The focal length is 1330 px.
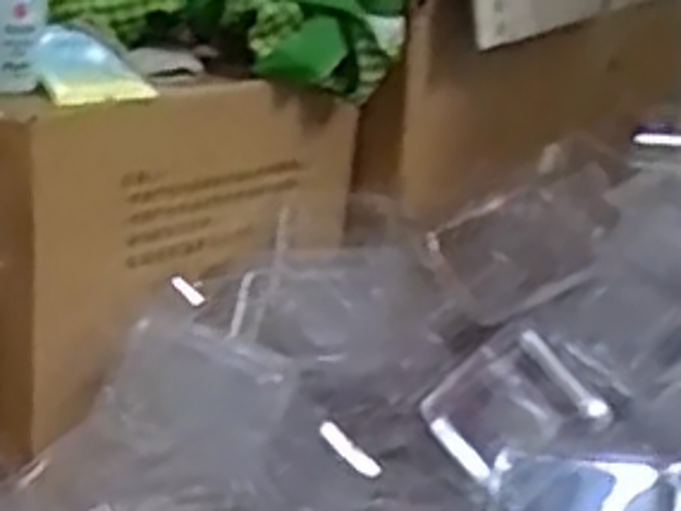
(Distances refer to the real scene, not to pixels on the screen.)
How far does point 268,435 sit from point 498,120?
0.986 ft

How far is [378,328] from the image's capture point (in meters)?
0.737

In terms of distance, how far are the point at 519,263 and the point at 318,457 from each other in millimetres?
181

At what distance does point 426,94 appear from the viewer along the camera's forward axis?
869 millimetres

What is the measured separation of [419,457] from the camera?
0.739 metres

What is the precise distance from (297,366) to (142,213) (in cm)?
11.9

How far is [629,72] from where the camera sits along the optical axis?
1.057 meters

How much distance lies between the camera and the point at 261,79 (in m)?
0.785

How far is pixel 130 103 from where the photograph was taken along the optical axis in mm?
712

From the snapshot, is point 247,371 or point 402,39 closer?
point 247,371

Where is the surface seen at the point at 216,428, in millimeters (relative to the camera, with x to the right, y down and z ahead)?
(-65, 91, 695)

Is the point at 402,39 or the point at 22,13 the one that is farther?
the point at 402,39

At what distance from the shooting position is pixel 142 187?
717mm

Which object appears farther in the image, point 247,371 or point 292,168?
point 292,168

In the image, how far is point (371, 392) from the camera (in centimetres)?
72.5

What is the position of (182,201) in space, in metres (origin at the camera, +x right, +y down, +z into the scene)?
(-0.088, -0.030, 0.748)

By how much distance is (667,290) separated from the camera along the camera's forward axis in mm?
779

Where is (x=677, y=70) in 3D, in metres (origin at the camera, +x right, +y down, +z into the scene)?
(0.261, -0.143, 1.111)

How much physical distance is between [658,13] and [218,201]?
456mm

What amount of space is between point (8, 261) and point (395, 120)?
28.2cm

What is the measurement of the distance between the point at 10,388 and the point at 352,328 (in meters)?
0.194
